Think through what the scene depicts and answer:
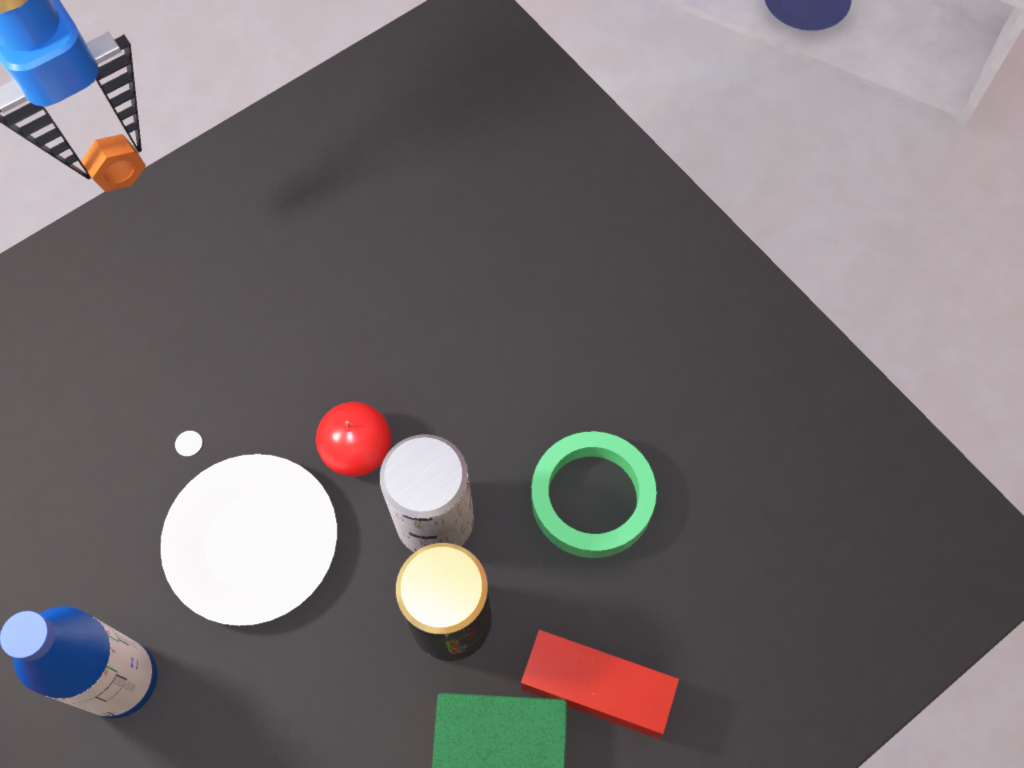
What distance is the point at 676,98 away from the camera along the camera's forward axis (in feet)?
6.95

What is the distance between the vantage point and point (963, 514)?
3.104ft

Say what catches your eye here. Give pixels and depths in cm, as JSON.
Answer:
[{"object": "coin", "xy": [188, 443], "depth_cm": 97.6}, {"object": "nut", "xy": [113, 162], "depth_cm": 87.2}]

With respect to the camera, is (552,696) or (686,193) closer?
(552,696)

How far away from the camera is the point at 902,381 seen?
6.179 ft

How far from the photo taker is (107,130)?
2101mm

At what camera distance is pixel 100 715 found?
878 mm

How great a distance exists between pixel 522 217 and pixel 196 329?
0.32 meters

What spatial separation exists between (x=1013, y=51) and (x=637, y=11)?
2.377 feet

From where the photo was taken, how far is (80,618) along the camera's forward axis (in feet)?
2.55

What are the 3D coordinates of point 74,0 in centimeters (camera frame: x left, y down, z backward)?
(86.8, -76.1, -222.5)

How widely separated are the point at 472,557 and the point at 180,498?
27.9cm

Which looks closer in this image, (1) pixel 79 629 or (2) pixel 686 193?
(1) pixel 79 629

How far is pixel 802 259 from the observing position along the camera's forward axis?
6.489 feet

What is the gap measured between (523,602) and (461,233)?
35.5cm

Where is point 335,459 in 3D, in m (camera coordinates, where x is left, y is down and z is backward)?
(0.145, 0.062, -0.923)

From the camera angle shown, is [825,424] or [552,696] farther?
[825,424]

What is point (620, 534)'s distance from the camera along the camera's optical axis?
3.009 ft
